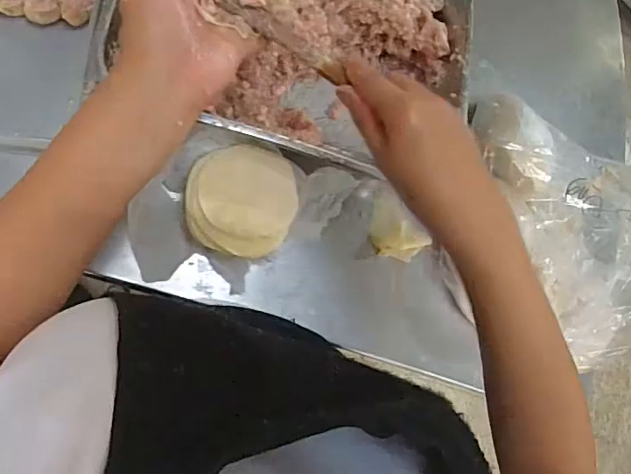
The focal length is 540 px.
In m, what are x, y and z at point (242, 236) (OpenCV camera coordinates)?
(-0.061, 0.000, 0.447)

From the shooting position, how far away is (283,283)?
514 mm

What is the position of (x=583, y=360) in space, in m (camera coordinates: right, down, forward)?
(0.323, 0.119, 0.562)

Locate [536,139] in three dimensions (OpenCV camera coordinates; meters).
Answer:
(0.242, -0.108, 0.536)

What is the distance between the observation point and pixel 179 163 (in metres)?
0.46

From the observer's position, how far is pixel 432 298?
1.920 feet

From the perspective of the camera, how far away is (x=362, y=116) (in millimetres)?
357

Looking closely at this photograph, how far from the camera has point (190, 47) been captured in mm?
294

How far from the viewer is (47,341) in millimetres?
213

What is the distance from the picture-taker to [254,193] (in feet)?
1.50

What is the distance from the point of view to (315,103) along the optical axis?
533mm

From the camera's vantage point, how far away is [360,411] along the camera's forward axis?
25.5 cm
